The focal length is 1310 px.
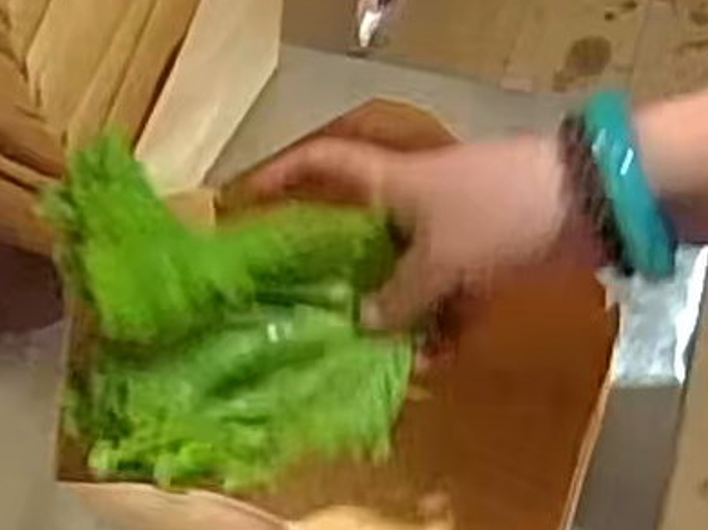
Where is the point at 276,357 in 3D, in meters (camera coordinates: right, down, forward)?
(-0.028, 0.034, 0.495)

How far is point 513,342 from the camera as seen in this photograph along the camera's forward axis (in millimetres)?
587

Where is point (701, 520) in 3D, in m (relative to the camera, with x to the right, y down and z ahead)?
(0.374, 0.276, 1.390)

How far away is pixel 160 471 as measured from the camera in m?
0.443

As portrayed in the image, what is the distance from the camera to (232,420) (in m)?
0.481

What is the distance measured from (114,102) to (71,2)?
0.165ft

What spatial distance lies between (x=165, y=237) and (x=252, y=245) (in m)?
0.030

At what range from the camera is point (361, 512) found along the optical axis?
57.1 centimetres

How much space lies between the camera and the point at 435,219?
0.464m

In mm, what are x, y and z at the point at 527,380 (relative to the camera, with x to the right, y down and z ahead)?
(78, 52, 587)

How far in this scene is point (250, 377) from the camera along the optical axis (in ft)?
1.639

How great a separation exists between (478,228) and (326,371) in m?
0.085

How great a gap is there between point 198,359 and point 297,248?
0.056 metres

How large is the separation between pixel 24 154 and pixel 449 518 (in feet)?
0.766

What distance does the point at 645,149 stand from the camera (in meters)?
0.435

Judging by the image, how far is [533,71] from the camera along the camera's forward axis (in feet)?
5.564

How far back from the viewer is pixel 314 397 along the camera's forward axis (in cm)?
48.6
